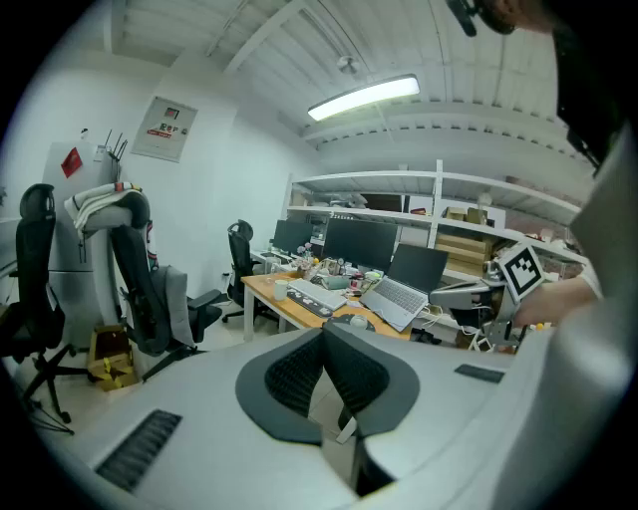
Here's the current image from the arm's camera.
Pixel x=198, y=279 sits 4 feet from the camera.
Out of pixel x=427, y=269 and pixel x=251, y=132, closest to the camera is pixel x=427, y=269.
Pixel x=245, y=185 is at a depth of 6 feet.
Behind pixel x=222, y=331, at a greater camera distance, sits pixel x=343, y=145, by 3 feet.
